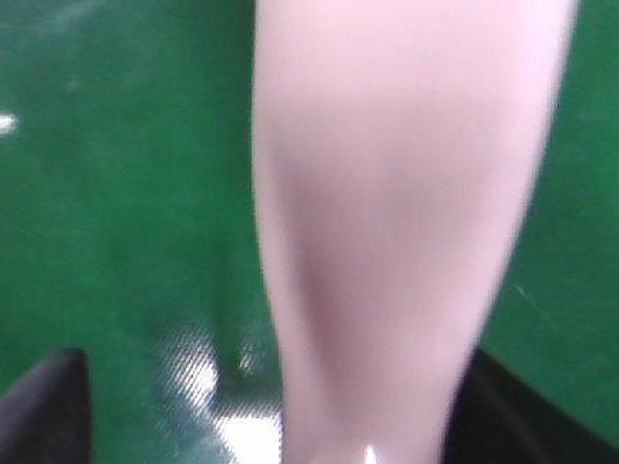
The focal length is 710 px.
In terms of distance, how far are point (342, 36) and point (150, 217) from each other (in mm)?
78

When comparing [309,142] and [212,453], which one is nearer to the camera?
[309,142]

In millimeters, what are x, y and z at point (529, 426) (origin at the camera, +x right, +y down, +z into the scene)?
(28, 24, 93)

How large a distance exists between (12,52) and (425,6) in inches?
3.53

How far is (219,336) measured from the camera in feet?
0.56

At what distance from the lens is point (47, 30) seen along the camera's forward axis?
13.6 centimetres

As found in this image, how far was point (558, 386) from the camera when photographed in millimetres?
189

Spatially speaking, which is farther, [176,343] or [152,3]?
[176,343]

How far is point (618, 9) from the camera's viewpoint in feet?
0.50

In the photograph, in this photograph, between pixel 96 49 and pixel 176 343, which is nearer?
pixel 96 49

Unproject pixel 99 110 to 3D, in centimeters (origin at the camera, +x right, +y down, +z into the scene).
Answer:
(-4.4, -2.5, 14.4)

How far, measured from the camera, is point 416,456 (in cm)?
10.8

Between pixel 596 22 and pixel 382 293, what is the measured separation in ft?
0.30

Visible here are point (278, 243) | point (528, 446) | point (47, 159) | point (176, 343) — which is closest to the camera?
point (528, 446)

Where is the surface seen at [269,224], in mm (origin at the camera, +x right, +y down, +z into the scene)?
(-8, -1, 133)

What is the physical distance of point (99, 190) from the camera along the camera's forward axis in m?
0.15

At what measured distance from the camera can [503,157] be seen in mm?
98

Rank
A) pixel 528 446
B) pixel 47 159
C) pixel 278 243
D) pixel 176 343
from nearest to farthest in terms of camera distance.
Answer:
pixel 528 446
pixel 278 243
pixel 47 159
pixel 176 343

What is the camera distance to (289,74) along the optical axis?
0.11 meters

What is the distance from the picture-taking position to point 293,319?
11.3cm

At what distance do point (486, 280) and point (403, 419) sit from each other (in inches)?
1.42

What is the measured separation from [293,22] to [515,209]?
0.05 meters

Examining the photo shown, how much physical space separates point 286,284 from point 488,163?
0.04m
